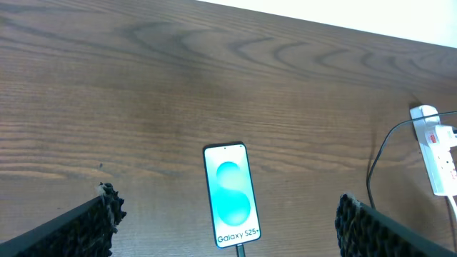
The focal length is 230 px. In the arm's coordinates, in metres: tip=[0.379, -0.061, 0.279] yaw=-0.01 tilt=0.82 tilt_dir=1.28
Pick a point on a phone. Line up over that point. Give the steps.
Phone: at (229, 179)
Going straight down, the gripper lands at: (175, 207)
Error right in the image ~ 0.083 m
Error up in the image ~ 0.044 m
Image right, in the arm's axes = (cos(yaw), sin(yaw)) = (cos(-0.01), sin(-0.01)) = (1.000, -0.010)
Image up, in the arm's axes = (-sin(yaw), cos(yaw)) = (0.010, 1.000)
Move = error right * image right + error up * image up = 0.083 * (1.000, -0.010) + 0.044 * (0.010, 1.000) = (0.083, 0.043) m
Target = tip + move = (0.379, -0.061) + (0.083, 0.043) = (0.462, -0.018) m
Distance to move = sqrt(0.083**2 + 0.043**2) = 0.093 m
Lined up before the move (within 0.02 m)? 0.093 >= 0.02, so no
